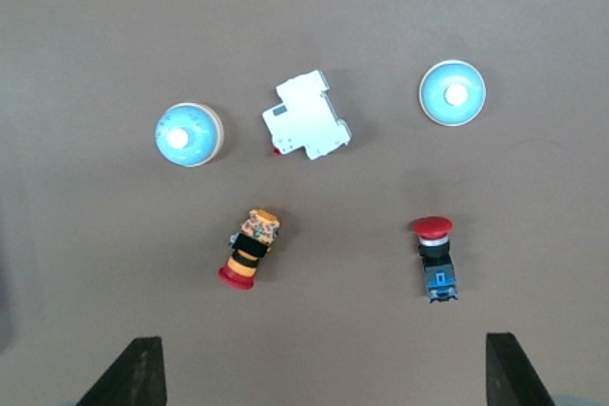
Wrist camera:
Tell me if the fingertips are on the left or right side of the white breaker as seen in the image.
Right.

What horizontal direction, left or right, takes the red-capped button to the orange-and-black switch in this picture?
Left.

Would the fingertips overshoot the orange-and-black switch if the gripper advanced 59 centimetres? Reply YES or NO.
YES.

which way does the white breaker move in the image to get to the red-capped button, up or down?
Down.

